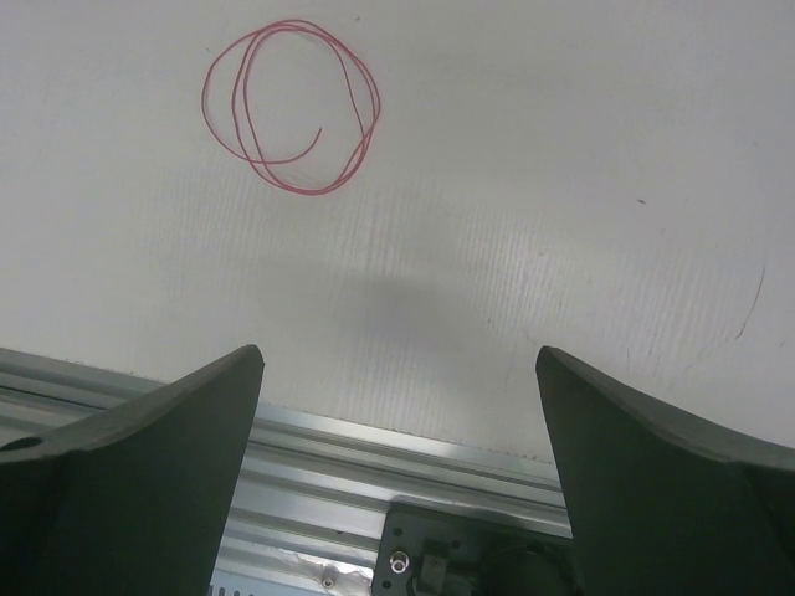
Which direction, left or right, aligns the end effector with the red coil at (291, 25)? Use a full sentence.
Aligning the TCP with the red coil at (291, 25) requires a shift to the left.

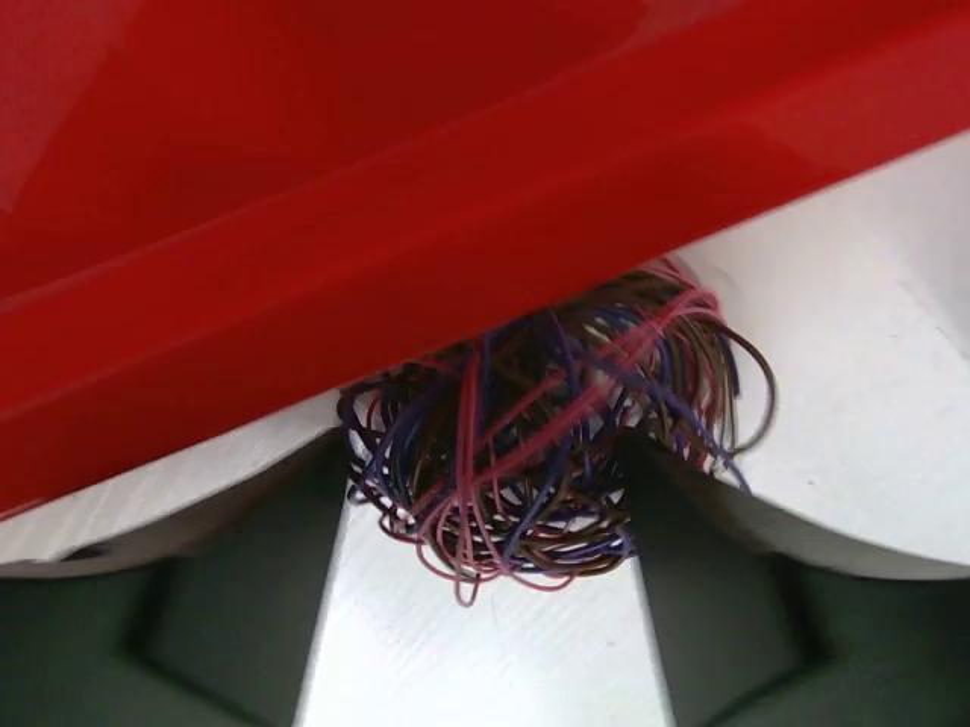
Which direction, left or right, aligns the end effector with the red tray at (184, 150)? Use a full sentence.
Aligning the TCP with the red tray at (184, 150) requires a shift to the left.

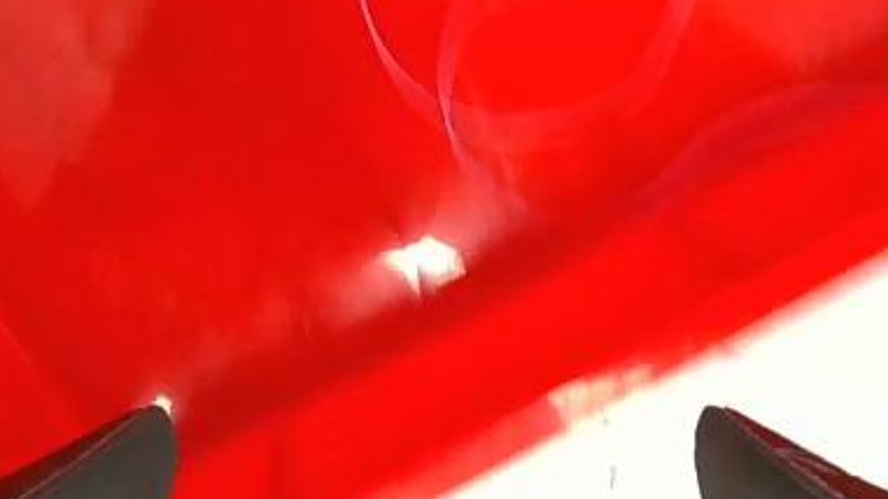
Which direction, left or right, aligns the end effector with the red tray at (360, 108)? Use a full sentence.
Aligning the TCP with the red tray at (360, 108) requires a shift to the left.

